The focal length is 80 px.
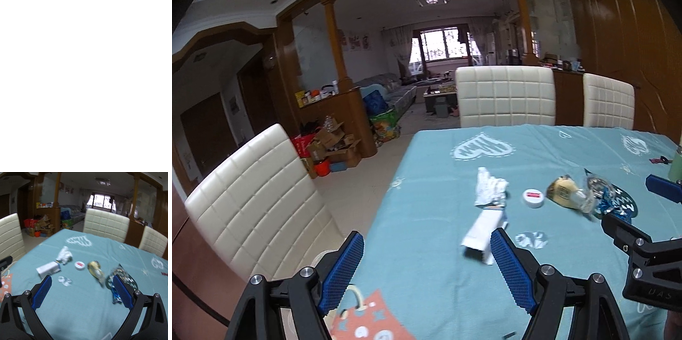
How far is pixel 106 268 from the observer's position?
0.323 metres

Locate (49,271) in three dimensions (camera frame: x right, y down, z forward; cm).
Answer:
(-11.6, 5.2, 24.9)

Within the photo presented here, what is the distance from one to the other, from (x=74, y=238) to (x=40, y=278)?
35.4 centimetres

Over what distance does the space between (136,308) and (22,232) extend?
11.428ft

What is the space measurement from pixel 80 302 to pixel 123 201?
581.5 centimetres

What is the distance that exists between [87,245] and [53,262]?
241 mm

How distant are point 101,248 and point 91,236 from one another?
155 millimetres

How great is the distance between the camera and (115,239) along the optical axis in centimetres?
67.1

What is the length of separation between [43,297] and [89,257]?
30.9cm

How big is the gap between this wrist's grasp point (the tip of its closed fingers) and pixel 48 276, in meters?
0.058

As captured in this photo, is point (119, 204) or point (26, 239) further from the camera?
point (119, 204)

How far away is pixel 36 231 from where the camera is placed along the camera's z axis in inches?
80.84

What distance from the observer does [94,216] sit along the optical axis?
2.065 ft

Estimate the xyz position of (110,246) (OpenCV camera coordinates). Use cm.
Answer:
(16.4, -5.6, 48.1)

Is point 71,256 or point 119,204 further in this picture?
point 119,204

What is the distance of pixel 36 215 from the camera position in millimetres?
1955

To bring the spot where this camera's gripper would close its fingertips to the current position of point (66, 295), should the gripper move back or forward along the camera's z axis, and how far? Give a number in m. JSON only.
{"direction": "forward", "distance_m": 0.081}

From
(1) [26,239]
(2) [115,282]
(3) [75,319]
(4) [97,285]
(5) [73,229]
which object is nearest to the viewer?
(2) [115,282]

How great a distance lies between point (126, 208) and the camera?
362.7 centimetres

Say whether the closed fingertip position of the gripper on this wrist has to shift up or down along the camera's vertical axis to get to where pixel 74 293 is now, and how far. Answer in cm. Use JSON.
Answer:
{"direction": "down", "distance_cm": 7.9}

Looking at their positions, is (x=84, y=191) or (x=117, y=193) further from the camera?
(x=84, y=191)

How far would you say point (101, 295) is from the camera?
225 millimetres

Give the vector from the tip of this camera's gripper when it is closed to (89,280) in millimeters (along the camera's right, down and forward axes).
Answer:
(22, 51, 137)

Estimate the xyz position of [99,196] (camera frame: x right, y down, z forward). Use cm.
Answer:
(111.9, -420.1, 441.7)

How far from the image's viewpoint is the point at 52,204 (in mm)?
1828

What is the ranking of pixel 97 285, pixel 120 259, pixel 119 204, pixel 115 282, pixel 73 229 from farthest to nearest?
pixel 119 204, pixel 73 229, pixel 120 259, pixel 97 285, pixel 115 282

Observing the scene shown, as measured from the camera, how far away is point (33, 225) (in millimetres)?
1929
